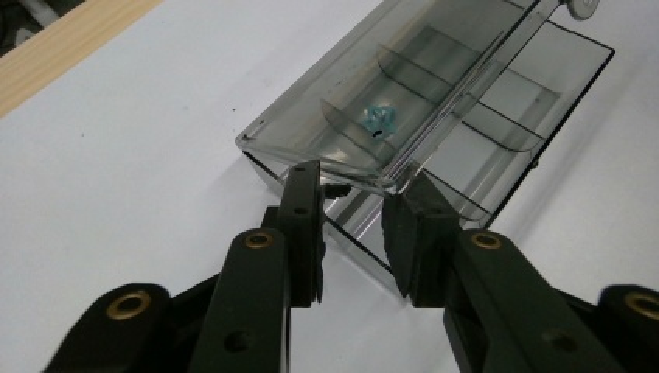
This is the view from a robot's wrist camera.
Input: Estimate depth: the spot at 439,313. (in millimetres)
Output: 185
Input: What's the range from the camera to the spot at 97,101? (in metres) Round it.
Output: 0.26
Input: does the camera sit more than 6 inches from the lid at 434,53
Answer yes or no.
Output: Yes
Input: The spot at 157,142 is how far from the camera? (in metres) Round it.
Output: 0.24
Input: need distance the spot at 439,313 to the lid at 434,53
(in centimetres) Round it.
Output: 19
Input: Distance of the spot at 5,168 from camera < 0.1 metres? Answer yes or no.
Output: No
